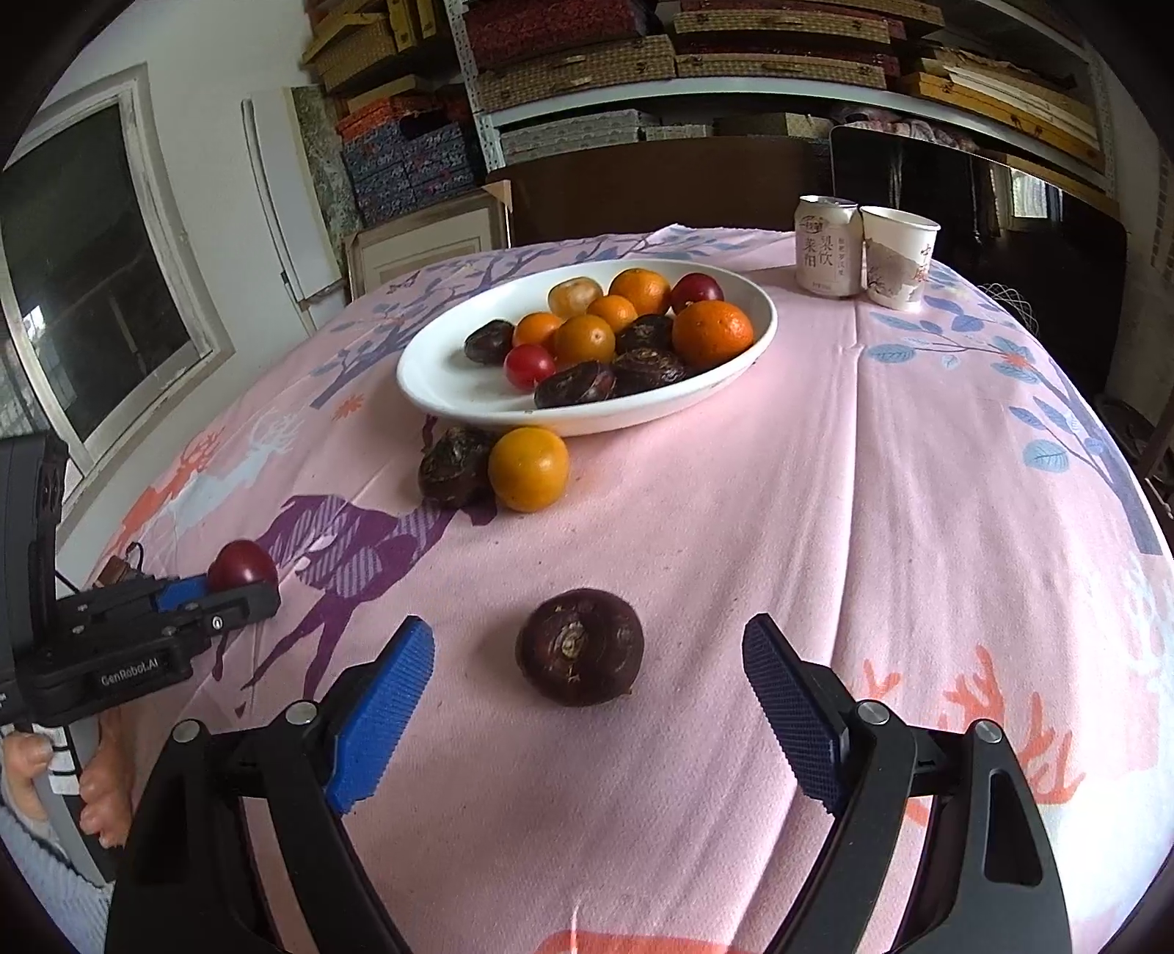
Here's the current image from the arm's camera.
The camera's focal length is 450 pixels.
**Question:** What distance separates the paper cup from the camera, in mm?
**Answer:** Around 264 millimetres.

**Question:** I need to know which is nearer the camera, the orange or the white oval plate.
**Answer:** Going with the orange.

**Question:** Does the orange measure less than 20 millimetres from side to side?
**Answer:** No.

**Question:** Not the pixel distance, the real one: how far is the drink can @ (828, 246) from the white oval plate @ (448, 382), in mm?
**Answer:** Around 328 millimetres, point to point.

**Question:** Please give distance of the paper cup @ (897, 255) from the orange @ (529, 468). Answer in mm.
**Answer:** Just about 340 millimetres.

